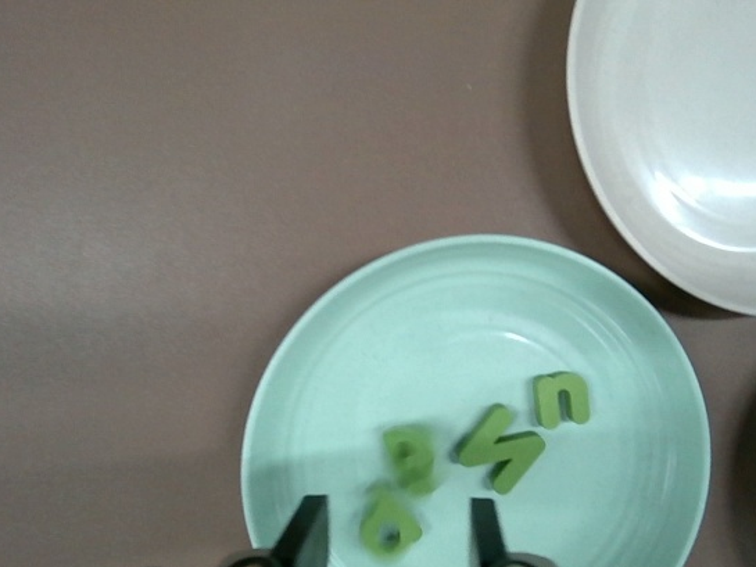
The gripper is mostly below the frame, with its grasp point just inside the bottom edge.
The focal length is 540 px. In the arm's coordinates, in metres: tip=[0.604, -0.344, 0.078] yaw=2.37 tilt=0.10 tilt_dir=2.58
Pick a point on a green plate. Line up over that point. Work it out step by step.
Green plate: at (346, 362)
Going straight down, the gripper lands at: (391, 466)
Error right in the image ≈ -0.018 m
Error up in the image ≈ 0.048 m
Image right, in the arm's axes = (cos(yaw), sin(yaw)) = (cos(2.37), sin(2.37)) = (-0.717, 0.697)
Image up, in the arm's axes = (-sin(yaw), cos(yaw)) = (-0.697, -0.717)
Move = error right × image right + error up × image up = -0.018 × (-0.717, 0.697) + 0.048 × (-0.697, -0.717) = (-0.021, -0.047) m
New position = tip + move = (0.604, -0.344) + (-0.021, -0.047) = (0.583, -0.391) m
Length of the move = √((-0.021)² + (-0.047)²) = 0.051 m
Lined up already (within 0.02 m)? 0.051 ≥ 0.02, so no
